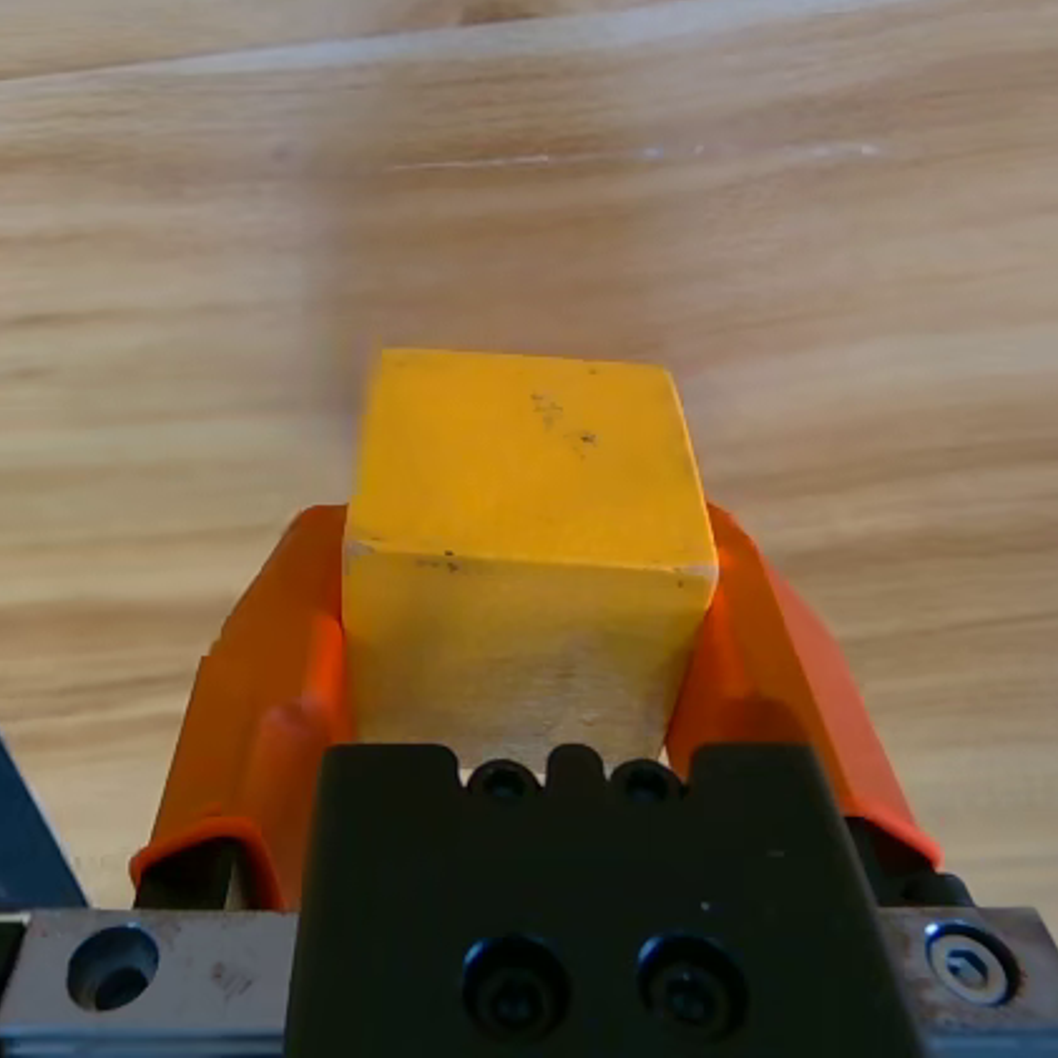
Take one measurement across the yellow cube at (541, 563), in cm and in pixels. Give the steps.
Actual size ~ 4.2 cm
Endpoints: (344, 551), (715, 574)
Size in the image = sqrt((715 - 344)**2 + (574 - 551)**2) = 372 px
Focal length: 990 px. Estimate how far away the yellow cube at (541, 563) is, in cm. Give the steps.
Depth = focal length * actual size / size in the image = 990 * 4.2 / 372 = 11.2 cm
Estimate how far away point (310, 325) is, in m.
0.154
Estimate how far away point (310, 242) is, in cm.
14.6
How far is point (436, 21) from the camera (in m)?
0.129
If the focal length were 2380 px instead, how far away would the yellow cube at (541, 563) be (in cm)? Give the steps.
Depth = focal length * actual size / size in the image = 2380 * 4.2 / 372 = 26.9 cm
